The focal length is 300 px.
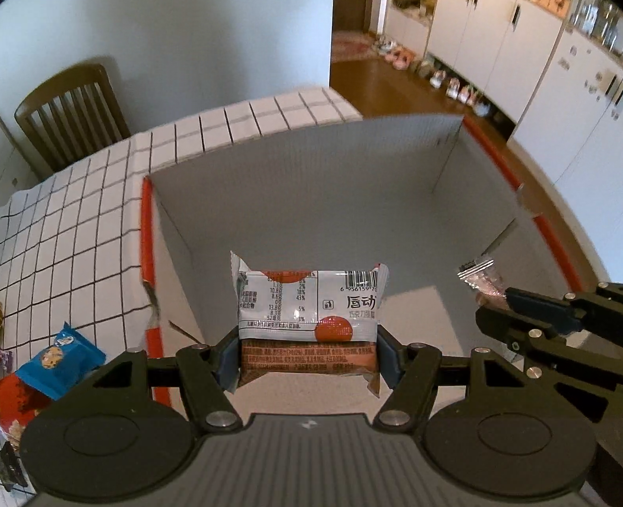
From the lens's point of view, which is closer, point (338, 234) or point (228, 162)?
point (228, 162)

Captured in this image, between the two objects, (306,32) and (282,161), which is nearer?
(282,161)

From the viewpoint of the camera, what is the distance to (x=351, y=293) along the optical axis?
0.413 ft

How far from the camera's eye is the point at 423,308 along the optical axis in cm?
25.0

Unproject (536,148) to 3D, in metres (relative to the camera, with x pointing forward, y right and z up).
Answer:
(1.304, 1.345, 0.640)

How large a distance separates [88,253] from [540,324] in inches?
15.95

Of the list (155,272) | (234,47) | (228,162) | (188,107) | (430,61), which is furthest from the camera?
(430,61)

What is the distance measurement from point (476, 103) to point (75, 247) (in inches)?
88.68

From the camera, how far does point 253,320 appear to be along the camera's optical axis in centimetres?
12.1

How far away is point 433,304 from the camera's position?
0.252 metres

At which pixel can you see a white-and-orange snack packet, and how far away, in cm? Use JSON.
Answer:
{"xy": [310, 314], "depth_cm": 12.2}

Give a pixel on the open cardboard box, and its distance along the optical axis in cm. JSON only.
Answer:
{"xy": [272, 195], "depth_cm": 25.3}

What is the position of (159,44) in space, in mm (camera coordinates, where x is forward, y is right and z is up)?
(692, -496, 691)

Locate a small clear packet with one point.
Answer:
(481, 276)

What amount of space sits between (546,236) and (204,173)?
26.4 centimetres

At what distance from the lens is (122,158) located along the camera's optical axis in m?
0.348

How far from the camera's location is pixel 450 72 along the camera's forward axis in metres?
1.740

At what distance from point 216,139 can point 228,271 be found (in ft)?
0.647

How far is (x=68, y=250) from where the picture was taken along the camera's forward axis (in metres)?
0.276

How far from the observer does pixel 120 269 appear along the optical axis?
0.267 m
